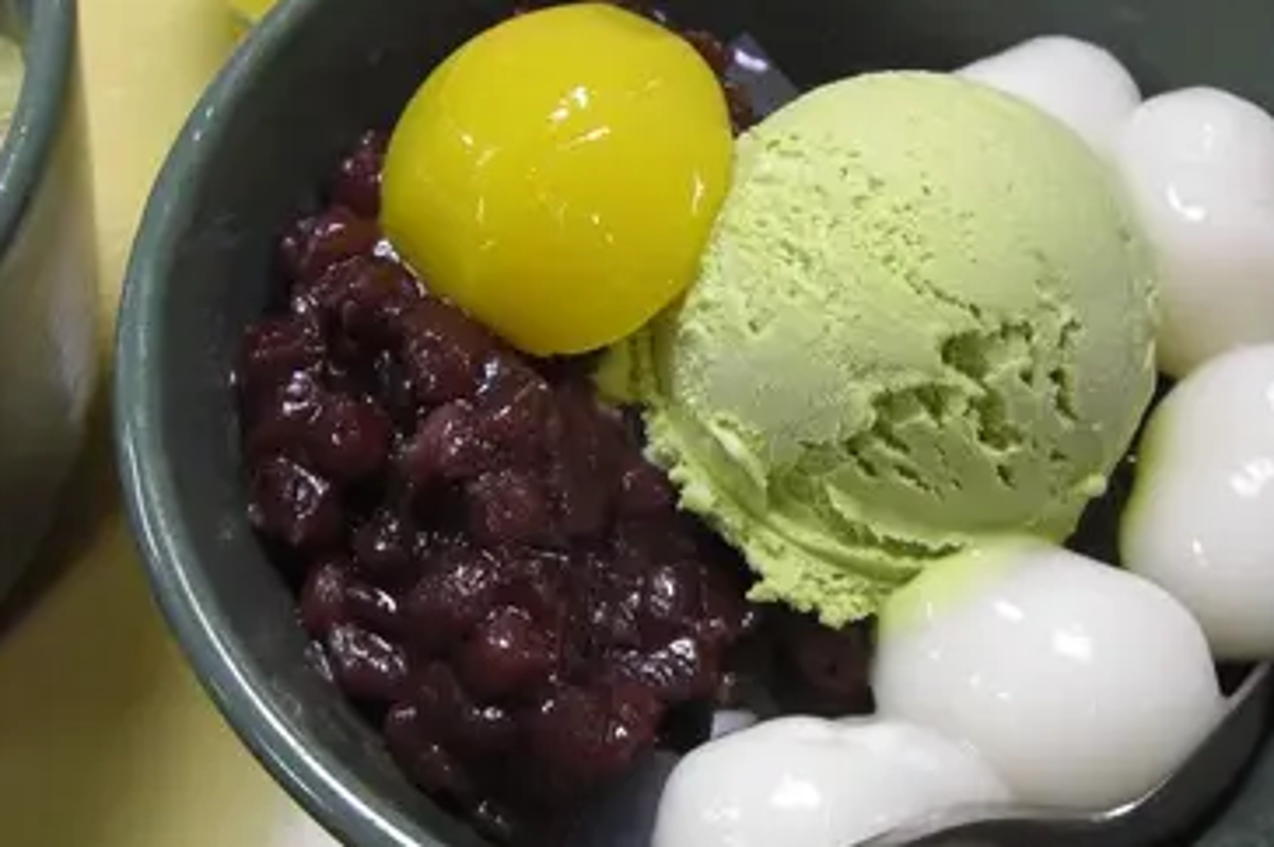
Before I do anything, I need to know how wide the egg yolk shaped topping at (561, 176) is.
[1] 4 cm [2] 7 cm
1

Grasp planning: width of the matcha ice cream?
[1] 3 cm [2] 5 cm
2

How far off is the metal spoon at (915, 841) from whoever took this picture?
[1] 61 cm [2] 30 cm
2

